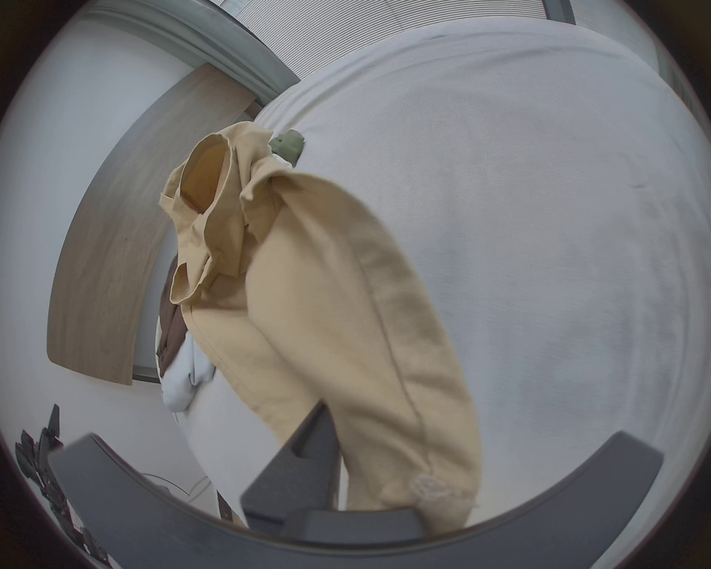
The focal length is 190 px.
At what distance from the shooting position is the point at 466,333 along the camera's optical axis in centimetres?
9.4

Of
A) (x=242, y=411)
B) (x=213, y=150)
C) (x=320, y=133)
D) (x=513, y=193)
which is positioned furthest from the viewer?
(x=320, y=133)

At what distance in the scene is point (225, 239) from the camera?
14.0 cm

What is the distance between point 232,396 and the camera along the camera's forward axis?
187 mm

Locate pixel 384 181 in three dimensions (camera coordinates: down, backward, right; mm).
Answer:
(-90, -154, 26)

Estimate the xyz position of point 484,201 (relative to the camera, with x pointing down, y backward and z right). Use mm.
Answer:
(-55, -105, 86)

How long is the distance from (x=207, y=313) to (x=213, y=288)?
0.092ft

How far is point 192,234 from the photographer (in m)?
0.160

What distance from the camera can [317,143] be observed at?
9.55 inches

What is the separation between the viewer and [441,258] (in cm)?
11.3

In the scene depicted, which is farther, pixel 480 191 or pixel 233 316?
pixel 233 316

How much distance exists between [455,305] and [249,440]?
23.6cm

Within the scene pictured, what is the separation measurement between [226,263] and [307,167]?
6.69 inches

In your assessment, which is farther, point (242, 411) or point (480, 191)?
point (242, 411)

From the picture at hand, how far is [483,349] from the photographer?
0.087m

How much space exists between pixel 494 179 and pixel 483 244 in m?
0.053

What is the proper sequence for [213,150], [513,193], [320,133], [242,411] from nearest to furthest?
[513,193] → [213,150] → [242,411] → [320,133]

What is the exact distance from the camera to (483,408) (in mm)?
78

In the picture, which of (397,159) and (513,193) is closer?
(513,193)

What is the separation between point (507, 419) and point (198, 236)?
0.277m

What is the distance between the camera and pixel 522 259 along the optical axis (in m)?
0.087

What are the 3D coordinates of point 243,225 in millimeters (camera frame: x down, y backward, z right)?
(-50, -144, -94)

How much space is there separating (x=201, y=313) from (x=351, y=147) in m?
0.235
